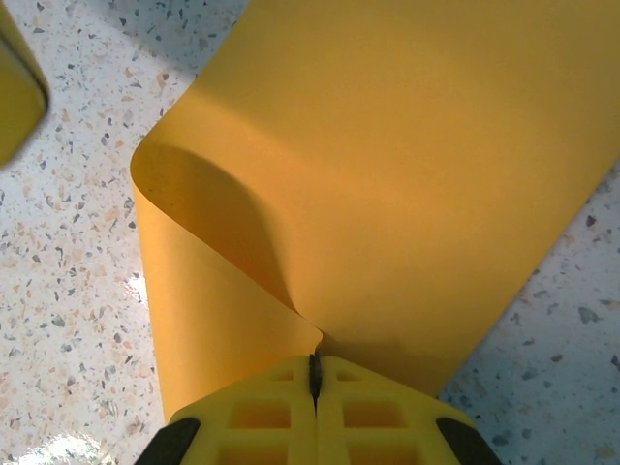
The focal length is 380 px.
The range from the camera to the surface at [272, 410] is 7.1 centimetres.
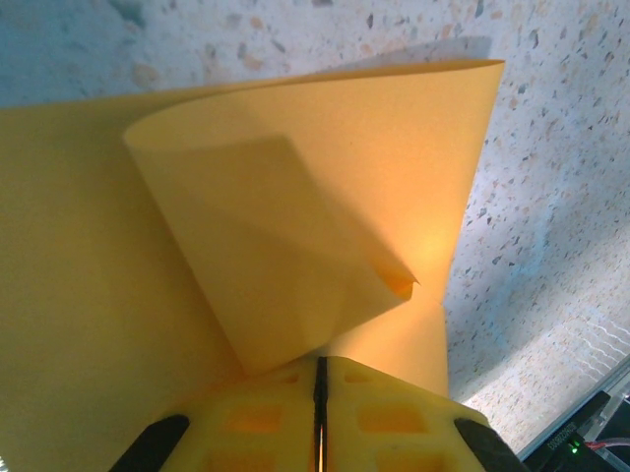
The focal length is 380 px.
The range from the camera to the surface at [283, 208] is 6.6 centimetres.
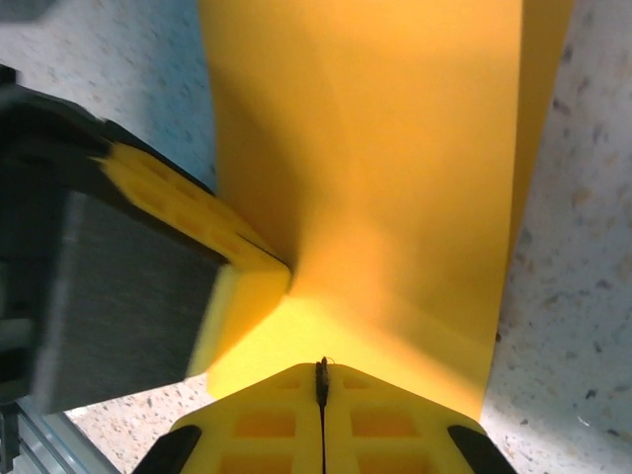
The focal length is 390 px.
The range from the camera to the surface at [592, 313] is 8.3 centimetres.
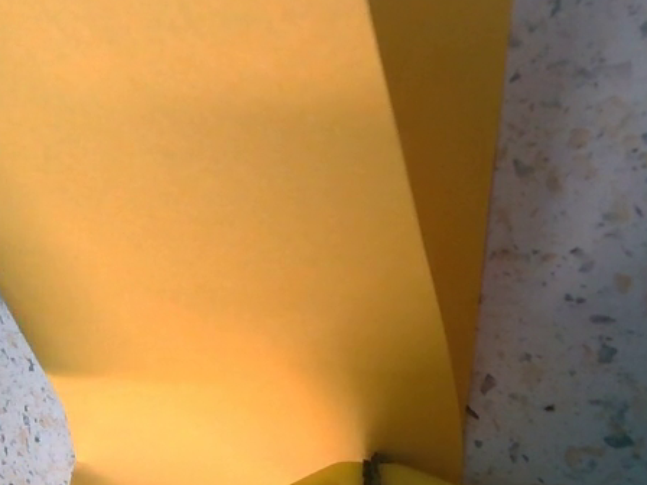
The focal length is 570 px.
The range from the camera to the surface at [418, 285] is 8.0 centimetres.
